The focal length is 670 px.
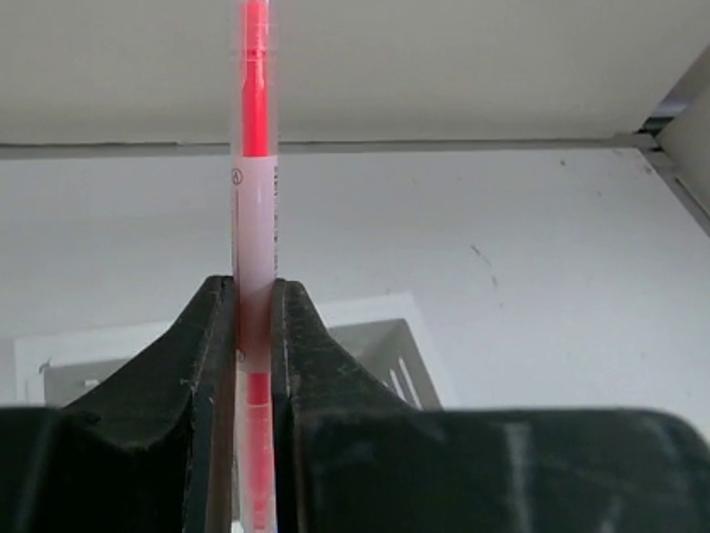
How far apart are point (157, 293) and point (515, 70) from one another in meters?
0.381

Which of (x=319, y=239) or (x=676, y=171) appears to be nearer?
(x=319, y=239)

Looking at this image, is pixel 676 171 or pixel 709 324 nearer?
pixel 709 324

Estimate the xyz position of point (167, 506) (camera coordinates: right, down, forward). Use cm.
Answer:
(-1.5, 1.9, 5.3)

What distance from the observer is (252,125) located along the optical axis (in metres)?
0.133

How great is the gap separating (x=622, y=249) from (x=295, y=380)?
589mm

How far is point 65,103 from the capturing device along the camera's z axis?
1.601 feet

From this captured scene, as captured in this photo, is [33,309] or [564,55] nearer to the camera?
[33,309]

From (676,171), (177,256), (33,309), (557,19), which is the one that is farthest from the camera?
(676,171)

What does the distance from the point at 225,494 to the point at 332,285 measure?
1.315 ft

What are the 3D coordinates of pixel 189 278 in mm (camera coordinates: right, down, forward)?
(-117, 8, 462)

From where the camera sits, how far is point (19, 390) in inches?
9.85

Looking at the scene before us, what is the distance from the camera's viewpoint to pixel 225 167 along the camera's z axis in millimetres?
537

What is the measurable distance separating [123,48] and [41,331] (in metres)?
0.211

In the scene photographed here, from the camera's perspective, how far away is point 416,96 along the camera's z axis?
602 mm

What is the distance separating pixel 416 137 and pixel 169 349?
0.573 meters

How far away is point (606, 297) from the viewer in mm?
577

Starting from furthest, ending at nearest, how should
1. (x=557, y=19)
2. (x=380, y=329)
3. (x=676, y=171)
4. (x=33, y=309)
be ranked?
(x=676, y=171)
(x=557, y=19)
(x=33, y=309)
(x=380, y=329)

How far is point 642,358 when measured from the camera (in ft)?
1.794

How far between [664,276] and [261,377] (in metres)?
0.560

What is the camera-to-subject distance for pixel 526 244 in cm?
58.9

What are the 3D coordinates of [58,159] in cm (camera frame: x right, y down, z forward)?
(-22.9, -8.3, 49.1)

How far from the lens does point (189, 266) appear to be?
46.8 cm
